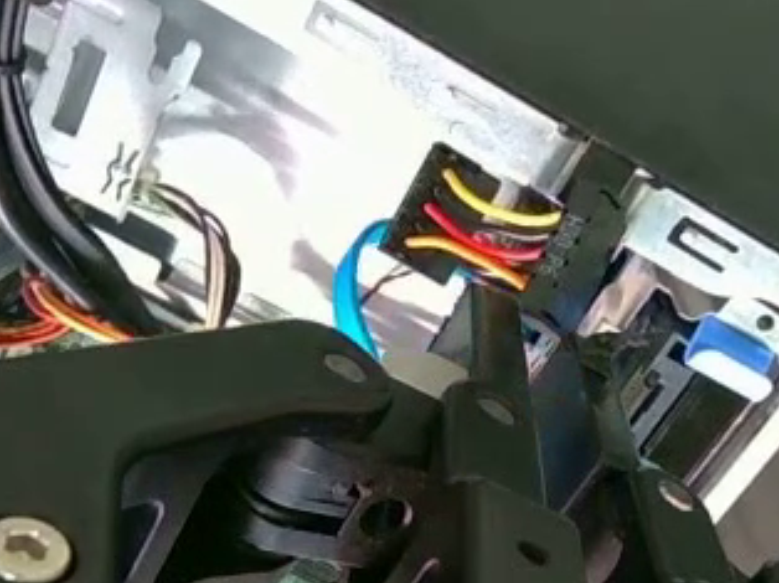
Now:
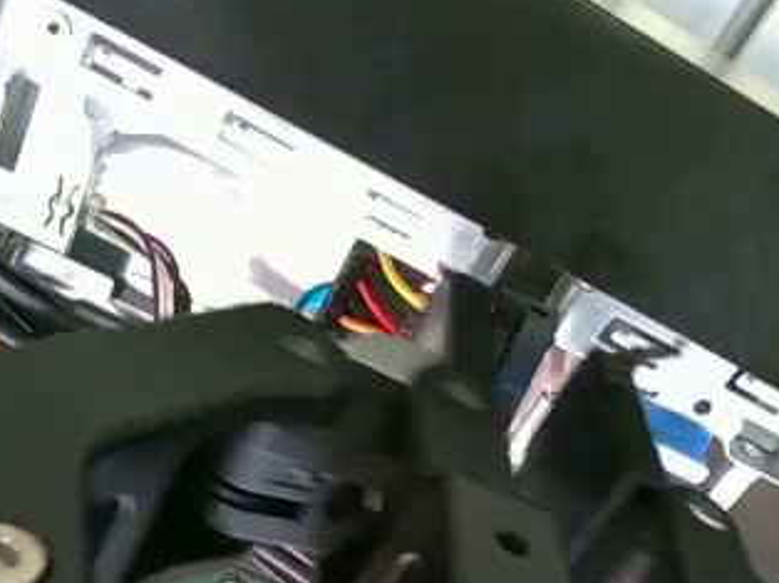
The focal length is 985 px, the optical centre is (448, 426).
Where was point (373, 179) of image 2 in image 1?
[454, 73]
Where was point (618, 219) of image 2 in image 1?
[691, 111]
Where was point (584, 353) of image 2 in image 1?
[651, 258]
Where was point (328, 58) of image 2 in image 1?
out of view
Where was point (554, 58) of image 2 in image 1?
out of view
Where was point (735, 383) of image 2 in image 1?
out of view
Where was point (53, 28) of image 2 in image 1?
out of view
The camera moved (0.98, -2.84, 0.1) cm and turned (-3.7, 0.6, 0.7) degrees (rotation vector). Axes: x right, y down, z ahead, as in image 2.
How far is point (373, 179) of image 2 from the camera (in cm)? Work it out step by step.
In image 1: (454, 73)
Lens distortion: small
With the camera's turn undone = (454, 73) rotated by (3.7, -0.6, -0.7) degrees = (439, -1)
Disparity in y = -1 − 179 = -180 px
Pixels from centre = -1 − 426 = -427 px
Depth = (focal length × move down − pixels from centre × move ahead) / disparity = (985 × (-2.84) − (-427) × 0.1) / (-180) = (-2797.4 − (-42.7)) / (-180) = -2754.7 / (-180) = 15.3 cm
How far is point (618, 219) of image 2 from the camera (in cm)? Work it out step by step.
In image 1: (691, 111)
Lens distortion: small
With the camera's turn undone = (691, 111) rotated by (3.7, -0.6, -0.7) degrees = (681, 37)
Disparity in y = 37 − 219 = -182 px
Pixels from centre = 37 − 426 = -389 px
Depth = (focal length × move down − pixels from centre × move ahead) / disparity = (985 × (-2.84) − (-389) × 0.1) / (-182) = (-2797.4 − (-38.9)) / (-182) = -2758.5 / (-182) = 15.2 cm
